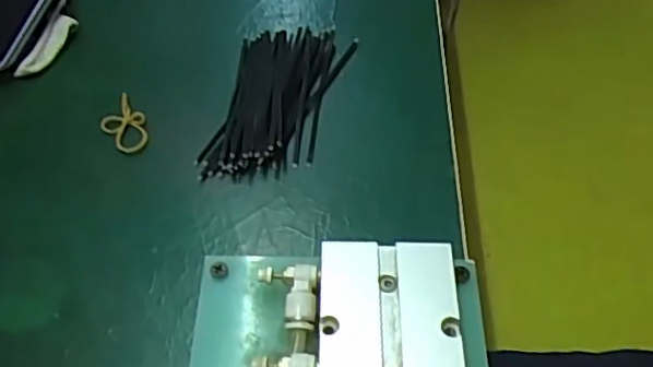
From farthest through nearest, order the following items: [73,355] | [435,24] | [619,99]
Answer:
1. [619,99]
2. [435,24]
3. [73,355]

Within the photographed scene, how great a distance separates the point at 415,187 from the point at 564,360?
0.863 ft

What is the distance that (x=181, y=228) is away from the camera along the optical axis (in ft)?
1.062

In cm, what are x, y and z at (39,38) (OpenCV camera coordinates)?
(-16.9, -8.5, 39.0)

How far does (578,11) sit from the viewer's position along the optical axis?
5.186ft

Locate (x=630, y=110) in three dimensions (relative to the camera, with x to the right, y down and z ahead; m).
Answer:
(0.677, -0.162, 1.474)

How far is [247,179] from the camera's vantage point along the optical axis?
33.7cm

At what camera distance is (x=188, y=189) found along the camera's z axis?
336 mm

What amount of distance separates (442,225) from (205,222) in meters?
0.115

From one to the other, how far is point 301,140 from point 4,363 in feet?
0.568

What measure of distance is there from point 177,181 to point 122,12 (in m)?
0.137

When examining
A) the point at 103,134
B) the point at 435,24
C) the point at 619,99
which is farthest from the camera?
the point at 619,99

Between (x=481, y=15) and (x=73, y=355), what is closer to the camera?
(x=73, y=355)

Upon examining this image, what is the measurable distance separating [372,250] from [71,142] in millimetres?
181

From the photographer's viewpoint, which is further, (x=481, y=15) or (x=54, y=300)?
(x=481, y=15)

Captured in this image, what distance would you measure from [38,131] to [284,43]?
0.145 meters

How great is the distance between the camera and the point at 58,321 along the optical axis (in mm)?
297

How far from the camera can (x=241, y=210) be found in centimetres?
32.5

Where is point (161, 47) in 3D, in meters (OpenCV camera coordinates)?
(-0.097, -0.080, 0.391)

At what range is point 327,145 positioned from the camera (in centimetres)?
34.9

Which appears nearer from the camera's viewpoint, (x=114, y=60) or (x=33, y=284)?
(x=33, y=284)

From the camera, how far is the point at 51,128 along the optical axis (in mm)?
360

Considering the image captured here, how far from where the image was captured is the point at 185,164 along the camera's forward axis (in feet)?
1.132
